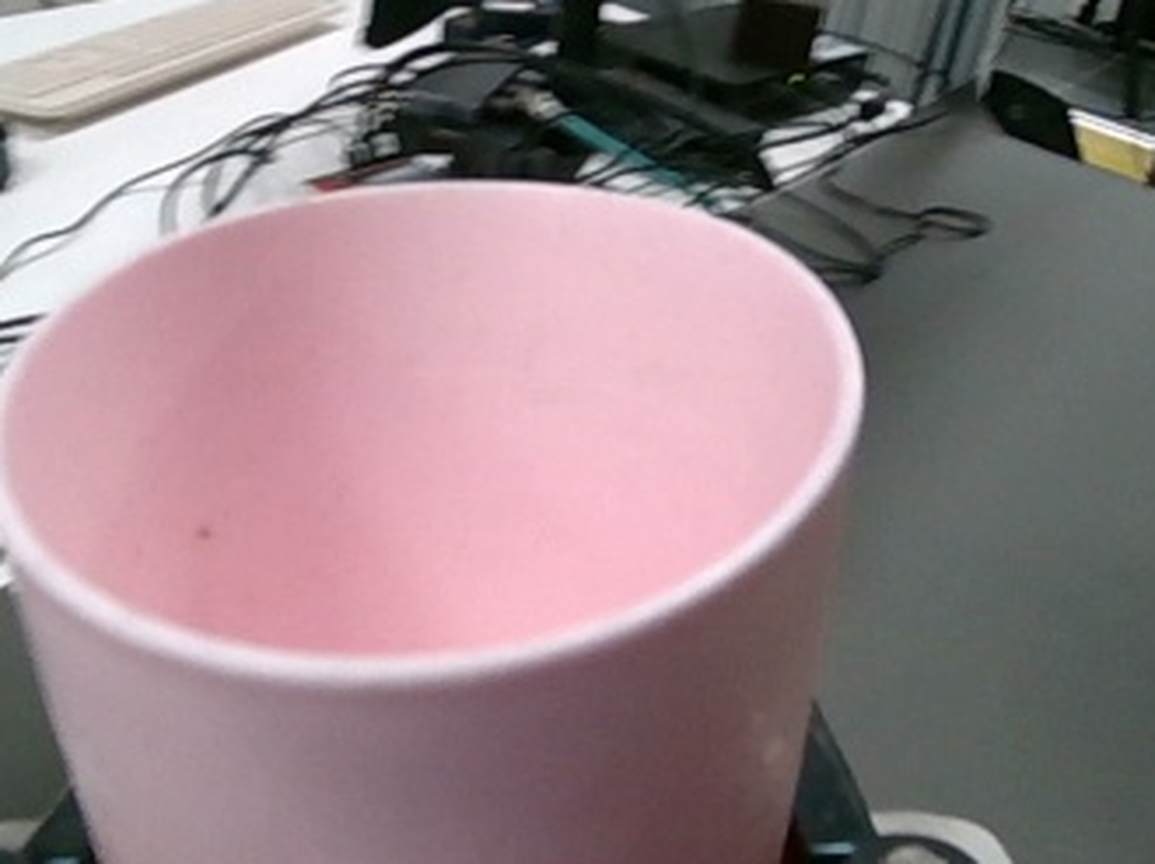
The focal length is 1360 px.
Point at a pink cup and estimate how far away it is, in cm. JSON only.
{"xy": [421, 505], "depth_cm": 15.1}
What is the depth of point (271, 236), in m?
0.13
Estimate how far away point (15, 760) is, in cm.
52.9
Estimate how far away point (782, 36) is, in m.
1.32
